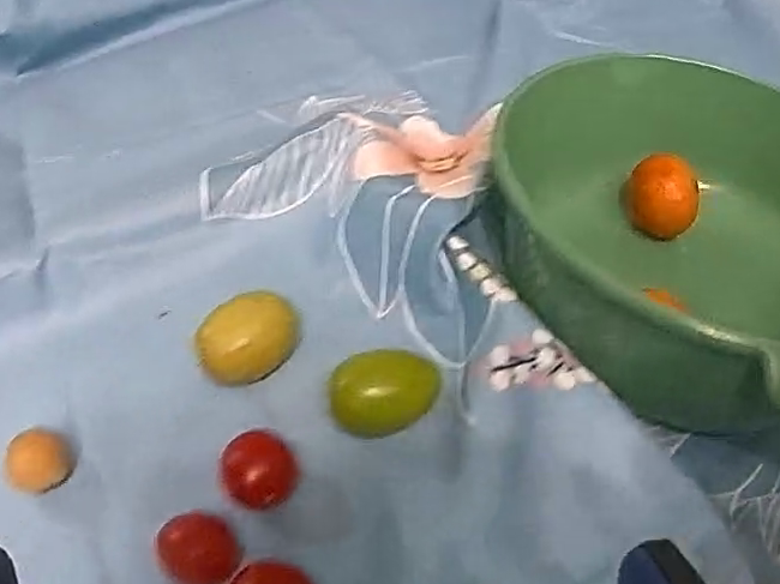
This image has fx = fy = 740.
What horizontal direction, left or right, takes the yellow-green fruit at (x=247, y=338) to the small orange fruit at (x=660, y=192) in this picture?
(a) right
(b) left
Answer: (a) right
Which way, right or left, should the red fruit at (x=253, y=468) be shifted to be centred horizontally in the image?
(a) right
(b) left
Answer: (a) right
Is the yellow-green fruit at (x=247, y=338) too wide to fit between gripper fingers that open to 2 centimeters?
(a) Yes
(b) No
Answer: (a) Yes
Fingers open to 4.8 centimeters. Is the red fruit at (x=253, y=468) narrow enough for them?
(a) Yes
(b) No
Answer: (a) Yes
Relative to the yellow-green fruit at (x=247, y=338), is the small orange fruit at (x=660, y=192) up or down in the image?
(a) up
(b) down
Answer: (a) up
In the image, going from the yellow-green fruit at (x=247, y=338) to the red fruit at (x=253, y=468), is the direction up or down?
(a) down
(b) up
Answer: (a) down
